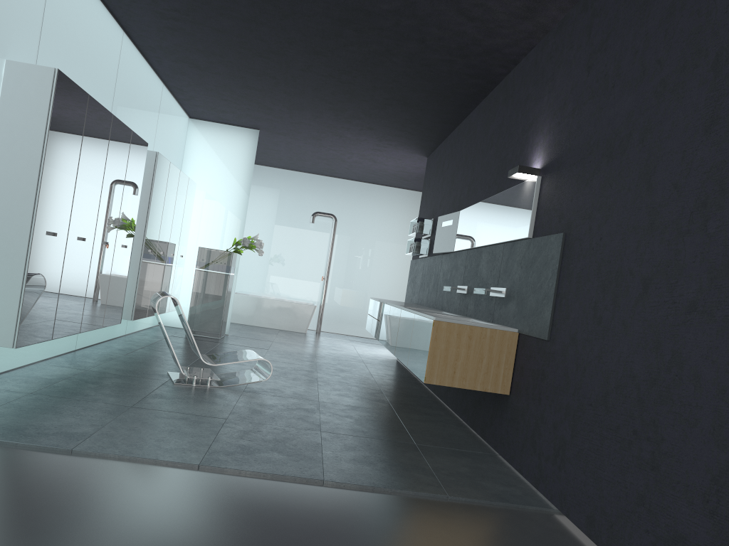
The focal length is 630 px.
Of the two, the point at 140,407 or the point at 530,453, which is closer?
the point at 530,453

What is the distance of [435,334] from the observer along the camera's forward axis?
206 inches

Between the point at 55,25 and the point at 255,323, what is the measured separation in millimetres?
9063

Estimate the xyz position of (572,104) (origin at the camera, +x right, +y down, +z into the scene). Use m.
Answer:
(1.61, -1.42, 4.91)

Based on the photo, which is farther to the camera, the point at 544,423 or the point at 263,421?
the point at 263,421

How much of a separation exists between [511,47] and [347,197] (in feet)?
31.0

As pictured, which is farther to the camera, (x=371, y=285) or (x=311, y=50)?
(x=371, y=285)

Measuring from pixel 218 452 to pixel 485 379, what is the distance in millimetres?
2273

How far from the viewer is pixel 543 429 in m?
4.51

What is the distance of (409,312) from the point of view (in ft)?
21.3

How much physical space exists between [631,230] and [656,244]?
317 mm

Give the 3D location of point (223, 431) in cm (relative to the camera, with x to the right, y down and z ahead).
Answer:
(-106, 110, 477)

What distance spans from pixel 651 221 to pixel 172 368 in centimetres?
542

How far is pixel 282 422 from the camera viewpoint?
5.35 metres

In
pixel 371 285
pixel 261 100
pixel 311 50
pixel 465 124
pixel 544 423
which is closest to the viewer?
pixel 544 423

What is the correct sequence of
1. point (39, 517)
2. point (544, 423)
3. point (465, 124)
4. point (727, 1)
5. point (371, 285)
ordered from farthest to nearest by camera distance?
point (371, 285), point (465, 124), point (544, 423), point (727, 1), point (39, 517)

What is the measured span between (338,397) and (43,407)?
3095 mm

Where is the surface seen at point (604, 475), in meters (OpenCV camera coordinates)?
(1.35, 1.07, 3.57)

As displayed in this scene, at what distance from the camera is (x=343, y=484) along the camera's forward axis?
3.98 metres

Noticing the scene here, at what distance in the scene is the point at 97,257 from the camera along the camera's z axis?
645 cm

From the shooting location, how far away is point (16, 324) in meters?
4.92

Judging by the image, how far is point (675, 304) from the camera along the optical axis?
3.12 meters

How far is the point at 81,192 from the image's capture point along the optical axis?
577 centimetres
